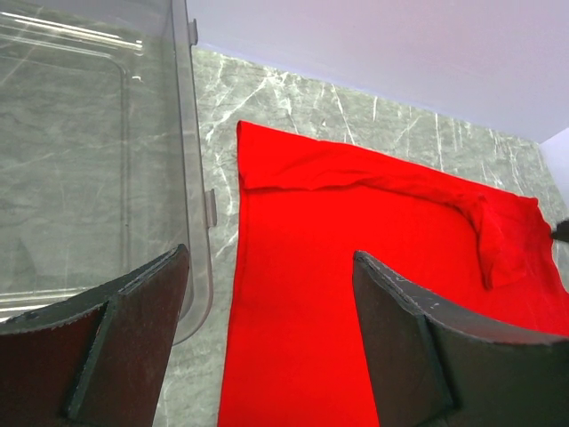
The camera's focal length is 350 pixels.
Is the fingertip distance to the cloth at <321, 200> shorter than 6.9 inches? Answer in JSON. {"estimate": false}
